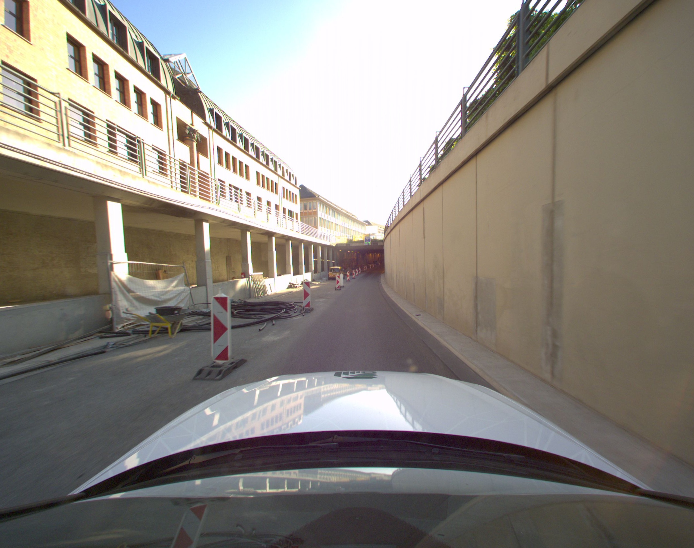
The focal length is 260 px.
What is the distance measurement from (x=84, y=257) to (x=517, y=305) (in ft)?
49.7

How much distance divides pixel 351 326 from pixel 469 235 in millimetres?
3914

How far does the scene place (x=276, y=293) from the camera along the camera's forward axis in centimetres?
1792

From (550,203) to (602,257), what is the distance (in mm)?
935

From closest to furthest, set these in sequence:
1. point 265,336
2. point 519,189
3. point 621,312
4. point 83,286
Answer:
point 621,312, point 519,189, point 265,336, point 83,286

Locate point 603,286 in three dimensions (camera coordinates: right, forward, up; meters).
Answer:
(2.42, 2.50, -0.13)

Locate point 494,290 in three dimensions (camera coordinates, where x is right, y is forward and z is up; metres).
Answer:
(2.49, 4.54, -0.32)

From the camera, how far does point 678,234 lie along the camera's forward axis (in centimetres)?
191

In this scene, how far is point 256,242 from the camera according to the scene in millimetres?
27215

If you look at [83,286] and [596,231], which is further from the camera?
[83,286]

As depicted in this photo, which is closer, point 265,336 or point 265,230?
point 265,336

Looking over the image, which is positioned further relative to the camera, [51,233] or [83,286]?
[83,286]

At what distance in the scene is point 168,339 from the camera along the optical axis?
605cm

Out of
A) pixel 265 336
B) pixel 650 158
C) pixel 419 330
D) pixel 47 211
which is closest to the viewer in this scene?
pixel 650 158

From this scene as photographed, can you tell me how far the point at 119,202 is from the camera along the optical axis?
23.4 feet

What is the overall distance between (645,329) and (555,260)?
1.12 meters

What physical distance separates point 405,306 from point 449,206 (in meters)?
5.06

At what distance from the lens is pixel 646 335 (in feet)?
7.03

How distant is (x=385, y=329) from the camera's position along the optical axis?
23.2 ft

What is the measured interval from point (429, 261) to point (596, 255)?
19.6 ft

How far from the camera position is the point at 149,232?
14.0m

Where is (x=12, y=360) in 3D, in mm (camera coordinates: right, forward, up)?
(-5596, 4279, -1424)

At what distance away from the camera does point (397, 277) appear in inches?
677
